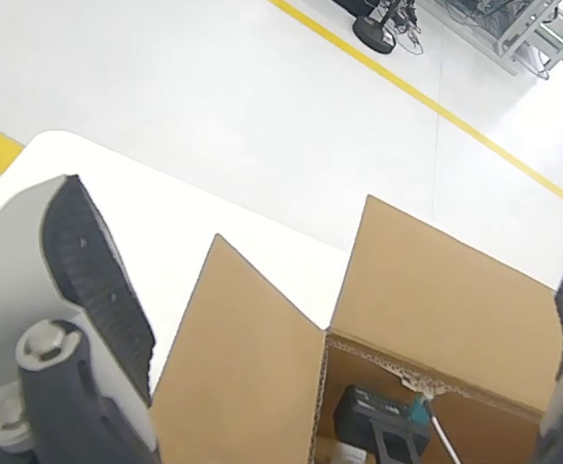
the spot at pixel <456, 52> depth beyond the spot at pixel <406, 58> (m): 0.4
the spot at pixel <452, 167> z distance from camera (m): 2.1
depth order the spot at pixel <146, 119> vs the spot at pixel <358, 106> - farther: spot at pixel <358, 106>
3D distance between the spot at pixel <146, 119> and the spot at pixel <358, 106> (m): 0.9
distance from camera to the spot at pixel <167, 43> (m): 1.7
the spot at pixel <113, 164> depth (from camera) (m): 0.6
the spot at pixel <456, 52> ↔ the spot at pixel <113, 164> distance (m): 3.0
